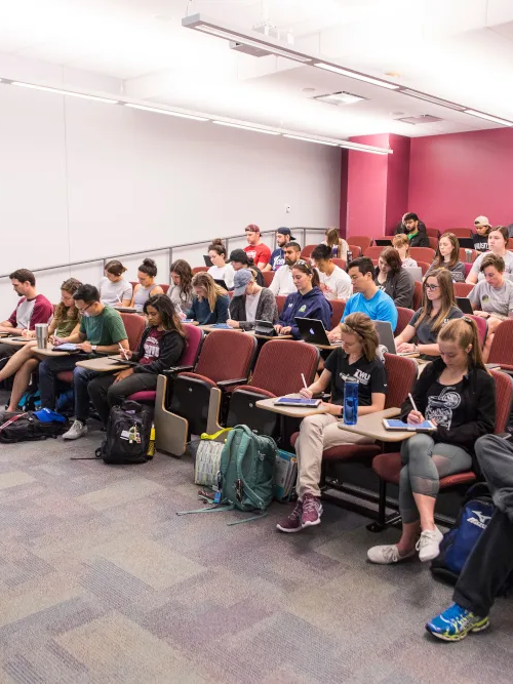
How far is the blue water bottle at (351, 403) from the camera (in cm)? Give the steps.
Opposite edges: (350, 374), (350, 425)
Physical size ≈ 24.3 cm
Apparent size = 425 - 374 = 51 px
Focal length ≈ 680 px
Distance from the camera = focal length · physical size / apparent size = 680 · 24.3 / 51 = 324.0 cm
